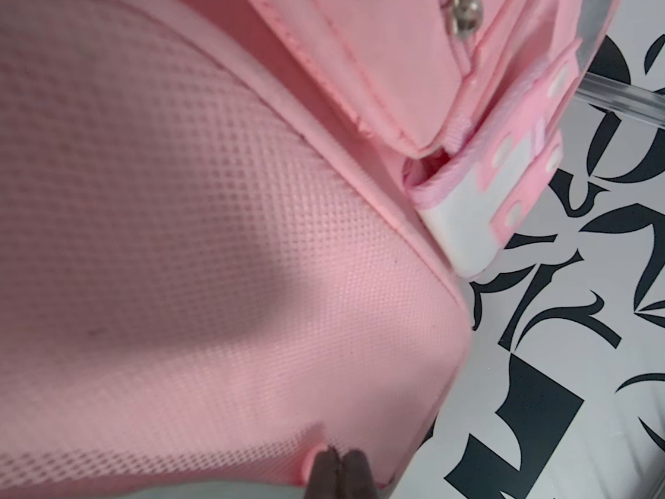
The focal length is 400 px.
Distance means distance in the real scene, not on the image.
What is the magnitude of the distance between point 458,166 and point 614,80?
2.581 feet

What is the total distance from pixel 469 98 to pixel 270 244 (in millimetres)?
74

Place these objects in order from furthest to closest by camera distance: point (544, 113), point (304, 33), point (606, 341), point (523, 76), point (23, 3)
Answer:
point (606, 341) > point (544, 113) > point (523, 76) > point (304, 33) > point (23, 3)

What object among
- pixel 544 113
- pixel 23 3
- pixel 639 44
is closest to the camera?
pixel 23 3

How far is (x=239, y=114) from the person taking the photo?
0.219 feet

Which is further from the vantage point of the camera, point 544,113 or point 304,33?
point 544,113

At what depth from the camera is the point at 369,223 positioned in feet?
0.342

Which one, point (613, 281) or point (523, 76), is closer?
point (523, 76)

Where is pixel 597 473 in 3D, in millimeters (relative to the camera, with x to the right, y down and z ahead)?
(448, 353, 671)

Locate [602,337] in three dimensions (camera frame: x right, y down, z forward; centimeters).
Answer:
(47.2, 14.4, 69.4)

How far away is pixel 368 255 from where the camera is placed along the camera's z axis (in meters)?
0.113

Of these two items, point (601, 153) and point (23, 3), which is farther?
point (601, 153)

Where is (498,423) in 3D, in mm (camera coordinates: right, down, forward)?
(310, 302, 739)

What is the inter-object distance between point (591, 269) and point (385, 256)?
0.748 meters

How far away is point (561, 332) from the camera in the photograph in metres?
0.719

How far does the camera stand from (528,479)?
27.94 inches

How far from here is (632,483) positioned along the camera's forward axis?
0.652 m

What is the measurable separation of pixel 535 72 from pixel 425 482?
0.805 metres

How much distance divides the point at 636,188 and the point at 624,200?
2.6 cm

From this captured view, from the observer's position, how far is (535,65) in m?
0.142

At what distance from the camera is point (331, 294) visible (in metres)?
0.115

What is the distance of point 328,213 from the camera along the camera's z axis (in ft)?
0.310

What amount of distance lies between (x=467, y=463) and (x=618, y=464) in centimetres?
24.3
